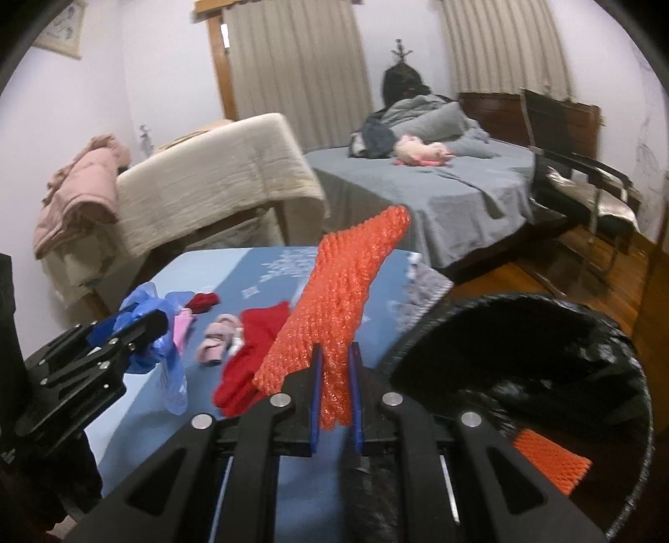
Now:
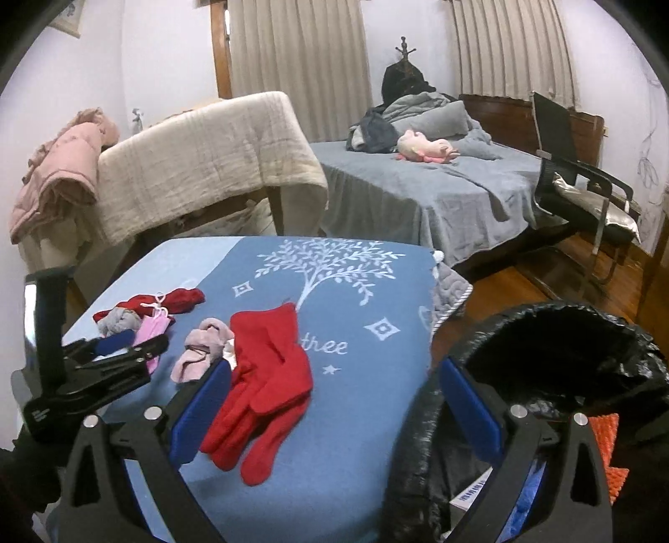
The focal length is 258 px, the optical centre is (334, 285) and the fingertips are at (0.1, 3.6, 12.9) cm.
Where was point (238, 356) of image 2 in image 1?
[244, 339]
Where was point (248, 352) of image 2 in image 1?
[252, 336]
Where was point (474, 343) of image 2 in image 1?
[423, 331]
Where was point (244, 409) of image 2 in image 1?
[247, 375]
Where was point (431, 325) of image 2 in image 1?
[409, 317]
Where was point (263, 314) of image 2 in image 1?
[265, 310]
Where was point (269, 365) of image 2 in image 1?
[267, 346]
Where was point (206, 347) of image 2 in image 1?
[221, 335]
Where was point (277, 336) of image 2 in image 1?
[274, 325]
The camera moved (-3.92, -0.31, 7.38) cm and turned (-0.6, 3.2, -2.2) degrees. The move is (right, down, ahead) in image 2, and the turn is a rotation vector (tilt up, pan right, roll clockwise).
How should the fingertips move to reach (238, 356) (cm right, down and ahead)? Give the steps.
Match in image 1: (244, 339)
Lens distortion: small
With the camera's turn undone = (244, 339) rotated by (0.6, -3.2, 2.2) degrees = (226, 333)
Shift in y = 333 - 356 = -23 px
Pixels from centre = 333 - 285 = 48 px
Depth = (focal length · move down - pixels from centre · move ahead) / shift = (258 · (-0.31) - 48 · 7.38) / (-23) = (-79.98 - 354.24) / (-23) = -434.22 / (-23) = 18.9 cm
Right of the camera ≈ -7.7 cm
Down from the camera ≈ 5.7 cm
From the fingertips = (right, down, depth) - fingertips = (-7.7, 5.7, 18.9) - (0.1, 3.6, 12.9) = (-7.8, 2.1, 6.0) cm
Between the fingers? no
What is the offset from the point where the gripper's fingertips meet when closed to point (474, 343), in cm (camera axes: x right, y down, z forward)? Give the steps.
Match in image 1: (423, 331)
Lens distortion: too large to triangulate
Estimated depth ≈ 19.7 cm
Right of the camera ≈ 12.2 cm
Down from the camera ≈ 5.2 cm
From the fingertips = (right, down, depth) - fingertips = (12.2, 5.2, 19.7) - (0.1, 3.6, 12.9) = (12.1, 1.6, 6.8) cm
Between the fingers? no
